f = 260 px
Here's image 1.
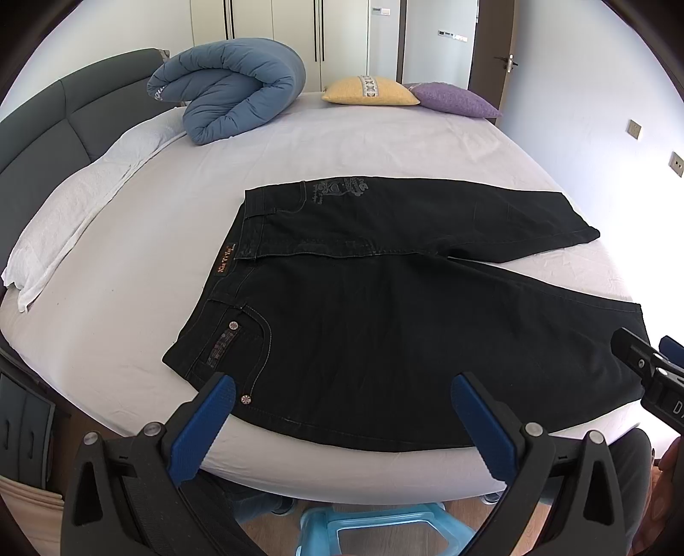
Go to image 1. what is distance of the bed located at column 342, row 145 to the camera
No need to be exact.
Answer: 709 mm
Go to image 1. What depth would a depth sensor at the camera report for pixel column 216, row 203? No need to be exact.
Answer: 541 mm
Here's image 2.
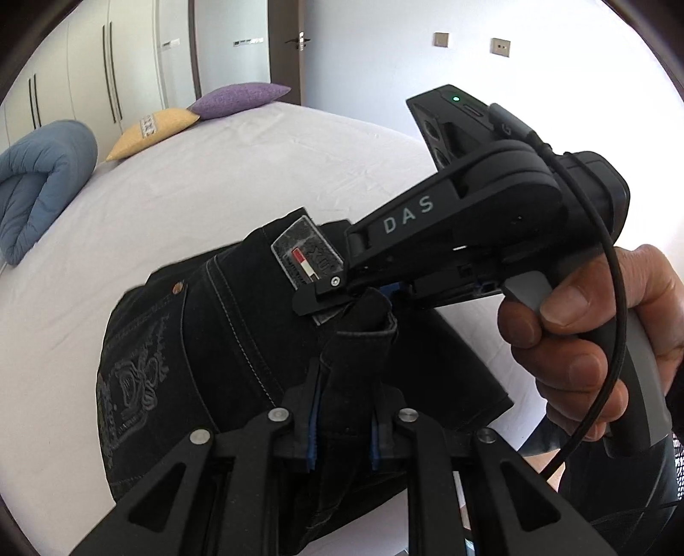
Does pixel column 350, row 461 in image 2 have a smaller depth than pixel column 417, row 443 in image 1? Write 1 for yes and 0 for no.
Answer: 1
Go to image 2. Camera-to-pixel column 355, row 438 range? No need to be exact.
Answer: 77 mm
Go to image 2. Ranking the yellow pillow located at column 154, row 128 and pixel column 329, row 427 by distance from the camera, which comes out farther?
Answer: The yellow pillow located at column 154, row 128
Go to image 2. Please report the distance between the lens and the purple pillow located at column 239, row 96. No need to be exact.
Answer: 861 mm
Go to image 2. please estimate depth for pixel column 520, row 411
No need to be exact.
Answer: 164 mm
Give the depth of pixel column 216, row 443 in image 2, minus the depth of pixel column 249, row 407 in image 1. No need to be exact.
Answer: -204 mm
